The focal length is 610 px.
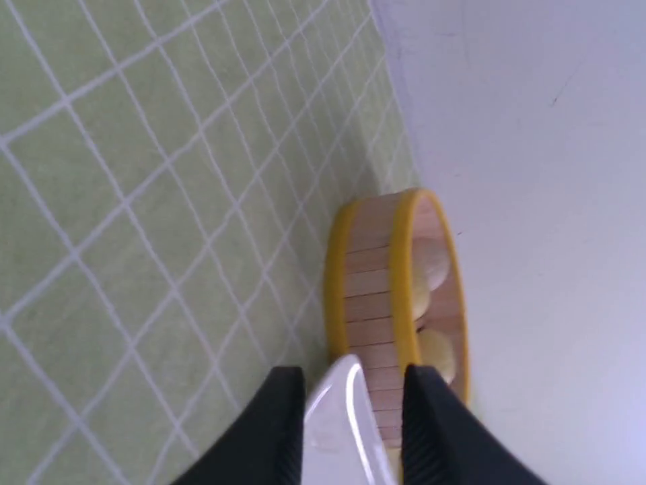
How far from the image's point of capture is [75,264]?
243 mm

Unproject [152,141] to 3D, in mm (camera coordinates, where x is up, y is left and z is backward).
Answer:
(51, 85, -306)

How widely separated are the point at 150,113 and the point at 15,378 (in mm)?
151

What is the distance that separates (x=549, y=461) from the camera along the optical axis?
91.5 cm

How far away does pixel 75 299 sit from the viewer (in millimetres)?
240

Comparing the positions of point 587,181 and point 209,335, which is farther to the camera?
point 587,181

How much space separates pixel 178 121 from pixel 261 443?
0.273 meters

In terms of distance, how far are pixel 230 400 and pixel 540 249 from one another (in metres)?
0.565

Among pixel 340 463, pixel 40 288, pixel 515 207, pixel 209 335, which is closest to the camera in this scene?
pixel 40 288

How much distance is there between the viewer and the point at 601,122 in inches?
27.39

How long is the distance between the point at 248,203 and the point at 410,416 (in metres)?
0.294

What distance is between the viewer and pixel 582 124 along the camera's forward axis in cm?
70.3

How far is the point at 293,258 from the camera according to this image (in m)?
0.435

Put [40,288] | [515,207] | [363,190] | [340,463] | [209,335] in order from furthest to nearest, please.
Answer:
[515,207]
[363,190]
[340,463]
[209,335]
[40,288]

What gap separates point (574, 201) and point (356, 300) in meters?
0.417

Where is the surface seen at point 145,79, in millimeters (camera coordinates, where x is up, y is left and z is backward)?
(83, 90, -312)

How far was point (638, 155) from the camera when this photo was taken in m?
0.698

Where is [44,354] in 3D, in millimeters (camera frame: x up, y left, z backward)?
(-41, 101, -222)

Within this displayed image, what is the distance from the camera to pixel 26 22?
245 mm

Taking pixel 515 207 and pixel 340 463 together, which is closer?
pixel 340 463

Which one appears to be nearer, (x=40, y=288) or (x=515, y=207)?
(x=40, y=288)

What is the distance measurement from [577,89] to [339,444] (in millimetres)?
492

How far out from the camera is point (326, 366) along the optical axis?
0.448 metres
